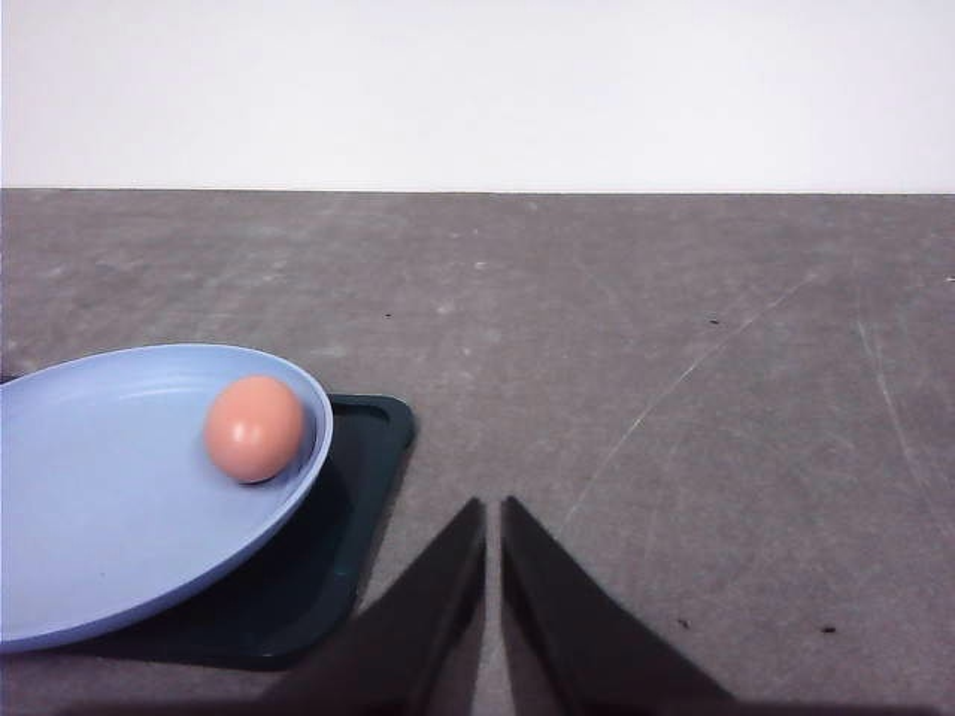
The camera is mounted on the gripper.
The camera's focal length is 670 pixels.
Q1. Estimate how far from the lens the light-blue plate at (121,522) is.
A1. ~29.4 cm

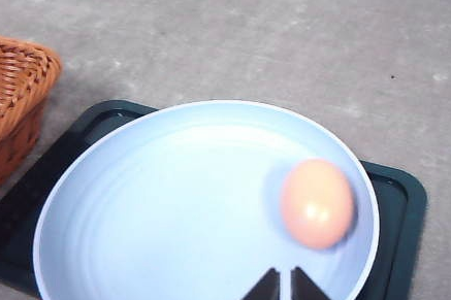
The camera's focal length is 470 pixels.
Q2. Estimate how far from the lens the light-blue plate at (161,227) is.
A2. ~29.6 cm

